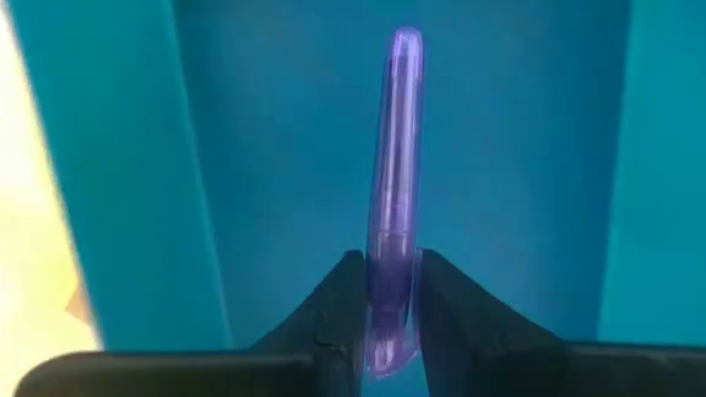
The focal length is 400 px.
Q1. What's the depth of the purple marker at (x=392, y=186) in this frame, in cm?
A1. 9.9

Q2. From where this photo was taken, how far away is the blue tray at (x=549, y=162), in cm?
A2. 16.2

Q3. What is the depth value of point (x=614, y=53), in cm?
A3. 15.2

Q4. Please determine how far apart the purple marker at (x=392, y=186) and point (x=202, y=208) are. Report lengths in cm.
A4. 9.0

Q5. Which one is closer to the lens, point (x=156, y=71) or point (x=202, y=208), in this image?
A5. point (x=156, y=71)

Q6. How far is point (x=563, y=166) from me, looking through this camera, in cm?
A6. 16.2

Q7. Estimate the distance that separates the blue tray at (x=549, y=162) and point (x=563, y=166). Report lengths in cm.
A7. 0.6

Q8. Estimate the camera's range to point (x=234, y=90). Report lengths in cm.
A8. 14.7

